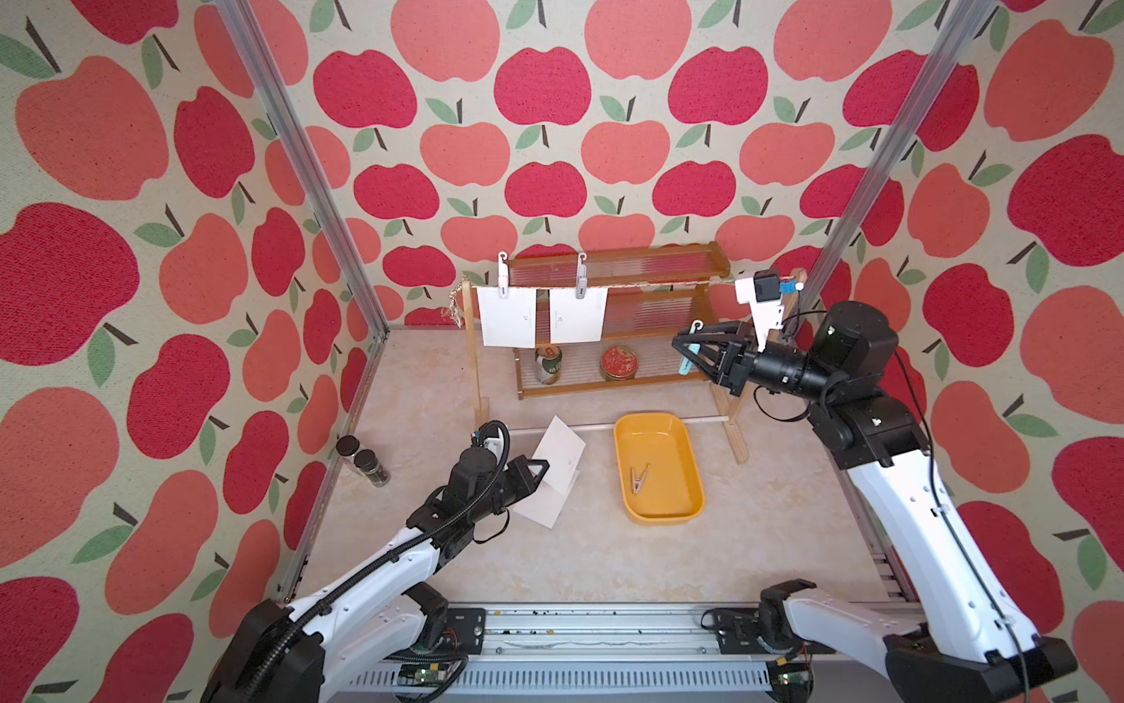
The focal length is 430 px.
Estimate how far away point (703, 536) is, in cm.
85.7
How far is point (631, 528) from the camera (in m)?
0.87
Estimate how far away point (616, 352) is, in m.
1.11
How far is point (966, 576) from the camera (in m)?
0.39
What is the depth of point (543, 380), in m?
1.08
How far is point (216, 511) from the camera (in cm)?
68.4
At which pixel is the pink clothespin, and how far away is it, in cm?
(636, 484), 91.5 cm
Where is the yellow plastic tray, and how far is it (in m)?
(660, 475), 0.933 m
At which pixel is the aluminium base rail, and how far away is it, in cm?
(529, 646), 74.2 cm
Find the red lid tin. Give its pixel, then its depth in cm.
(617, 362), 110.2 cm
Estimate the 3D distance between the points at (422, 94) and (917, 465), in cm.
96.4
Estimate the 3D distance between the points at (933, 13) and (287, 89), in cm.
114.8
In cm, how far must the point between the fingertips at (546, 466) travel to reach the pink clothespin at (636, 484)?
21.7
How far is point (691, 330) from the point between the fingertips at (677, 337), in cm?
2.1
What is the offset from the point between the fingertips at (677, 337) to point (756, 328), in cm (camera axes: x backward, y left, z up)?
7.6, -7.4, 0.4
